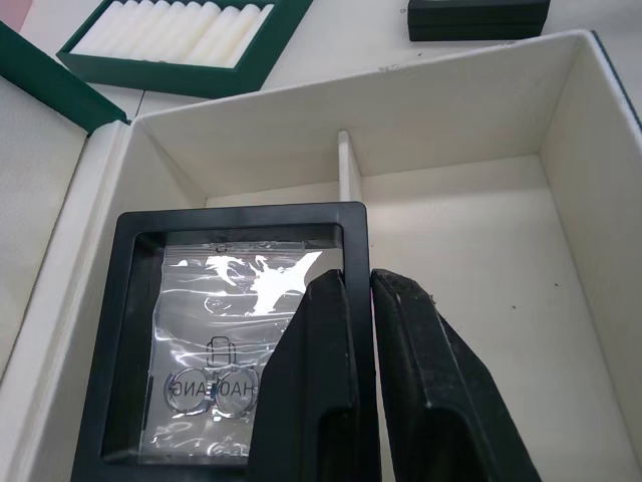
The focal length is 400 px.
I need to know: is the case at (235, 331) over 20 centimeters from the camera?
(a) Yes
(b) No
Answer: b
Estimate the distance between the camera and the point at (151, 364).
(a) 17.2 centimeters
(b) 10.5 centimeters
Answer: b
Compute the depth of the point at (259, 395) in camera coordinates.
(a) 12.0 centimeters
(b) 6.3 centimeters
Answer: b
